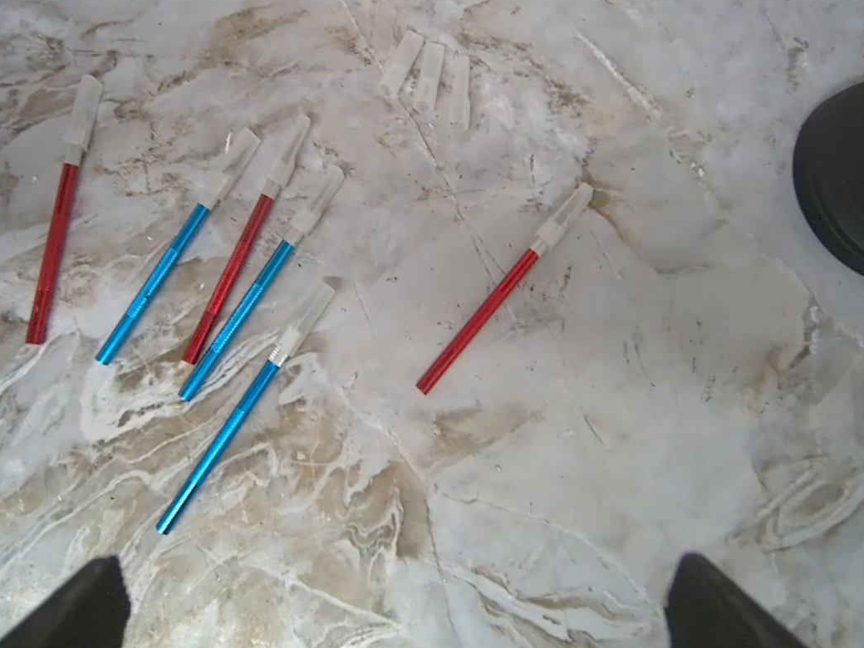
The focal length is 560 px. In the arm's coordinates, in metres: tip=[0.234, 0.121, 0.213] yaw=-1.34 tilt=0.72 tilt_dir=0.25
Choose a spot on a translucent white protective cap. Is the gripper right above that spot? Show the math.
Translucent white protective cap: at (307, 312)
Spot straight below the gripper: (408, 481)
Error right in the picture ≈ -0.054 m
Error up in the picture ≈ 0.080 m
Picture right, in the arm's axes = (cos(yaw), sin(yaw)) = (cos(-1.34), sin(-1.34)) = (0.229, -0.973)
Picture up, in the arm's axes = (-sin(yaw), cos(yaw)) = (0.973, 0.229)
Move = error right × picture right + error up × picture up = -0.054 × (0.229, -0.973) + 0.080 × (0.973, 0.229) = (0.065, 0.071) m
New position = tip + move = (0.234, 0.121) + (0.065, 0.071) = (0.299, 0.192) m
Distance to move = √(0.065² + 0.071²) = 0.096 m
Lined up (within 0.02 m)? 0.096 ≥ 0.02, so no
